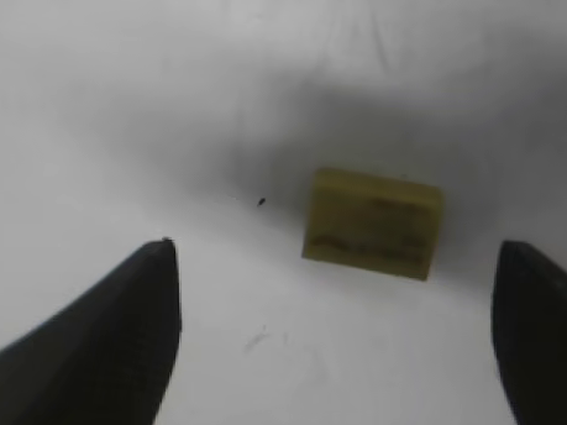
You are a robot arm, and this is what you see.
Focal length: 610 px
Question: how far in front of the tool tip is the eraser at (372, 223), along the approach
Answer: 2.8 centimetres

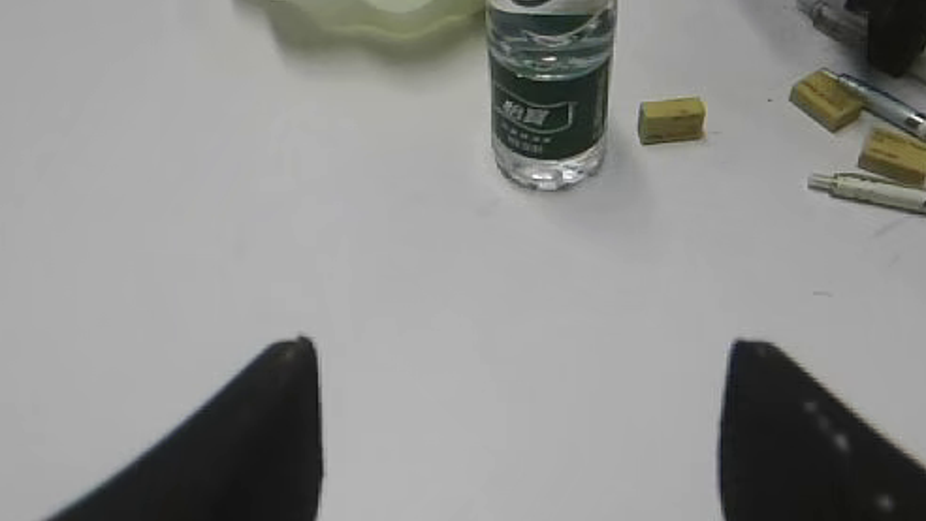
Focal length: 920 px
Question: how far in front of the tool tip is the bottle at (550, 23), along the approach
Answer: 28.6 centimetres

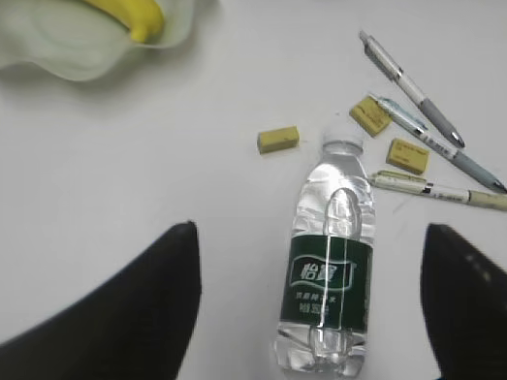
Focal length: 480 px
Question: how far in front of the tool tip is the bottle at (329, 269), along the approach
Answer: 15.7 centimetres

